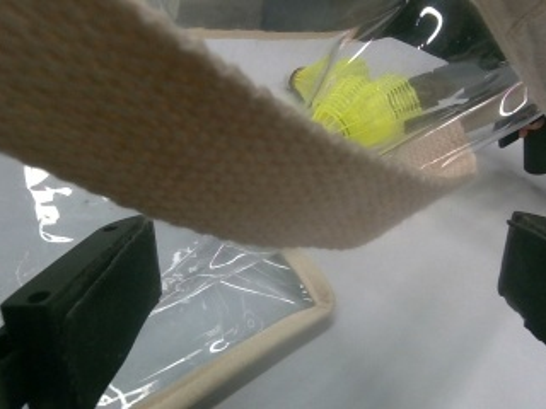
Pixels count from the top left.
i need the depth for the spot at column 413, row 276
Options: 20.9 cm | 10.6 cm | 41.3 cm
20.9 cm
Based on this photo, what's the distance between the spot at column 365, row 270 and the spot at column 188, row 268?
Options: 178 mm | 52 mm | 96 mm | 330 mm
96 mm
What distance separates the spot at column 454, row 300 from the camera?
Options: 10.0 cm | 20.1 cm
20.1 cm
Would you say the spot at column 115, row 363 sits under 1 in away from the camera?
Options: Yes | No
No
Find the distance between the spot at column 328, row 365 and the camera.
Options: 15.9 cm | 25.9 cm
15.9 cm
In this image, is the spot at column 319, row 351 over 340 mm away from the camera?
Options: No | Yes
No
